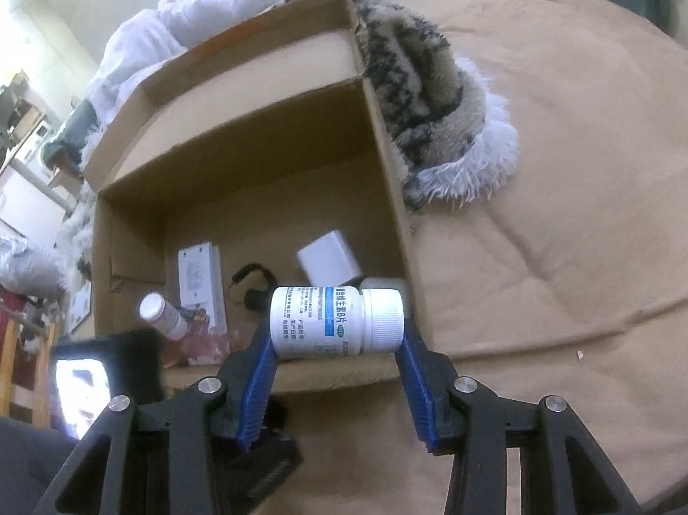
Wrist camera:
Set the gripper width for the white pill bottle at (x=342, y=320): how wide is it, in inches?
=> Approximately 1.0 inches.
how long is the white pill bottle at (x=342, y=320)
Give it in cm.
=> Approximately 4.5 centimeters.
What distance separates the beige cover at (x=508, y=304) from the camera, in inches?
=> Approximately 8.6 inches.
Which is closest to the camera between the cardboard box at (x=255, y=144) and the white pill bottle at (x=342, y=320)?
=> The white pill bottle.
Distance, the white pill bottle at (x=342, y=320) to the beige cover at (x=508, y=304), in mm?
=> Approximately 178 millimeters.
